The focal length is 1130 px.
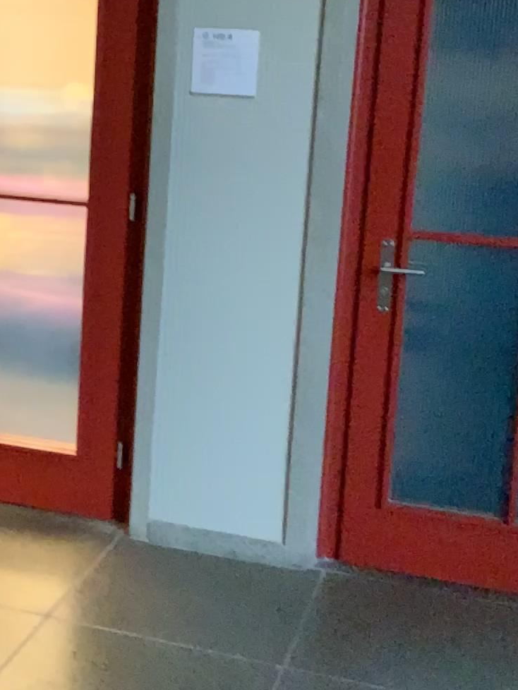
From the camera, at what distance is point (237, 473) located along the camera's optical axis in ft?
12.2

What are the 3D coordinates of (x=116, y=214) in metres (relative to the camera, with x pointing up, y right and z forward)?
(0.43, -0.47, 3.70)

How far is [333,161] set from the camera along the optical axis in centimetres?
349

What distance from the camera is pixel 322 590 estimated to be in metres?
3.54

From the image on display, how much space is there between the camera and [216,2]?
3411 mm

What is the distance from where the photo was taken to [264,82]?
343cm

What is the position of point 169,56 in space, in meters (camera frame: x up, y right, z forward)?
(0.91, -0.28, 3.49)

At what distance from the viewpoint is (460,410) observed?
3599 millimetres

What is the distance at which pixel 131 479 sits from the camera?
383cm

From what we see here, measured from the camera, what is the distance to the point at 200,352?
12.0 ft

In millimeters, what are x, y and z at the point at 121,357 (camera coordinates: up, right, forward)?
(-42, -465, 3814)

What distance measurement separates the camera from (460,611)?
3.48 meters

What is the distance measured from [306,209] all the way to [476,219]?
0.52 m
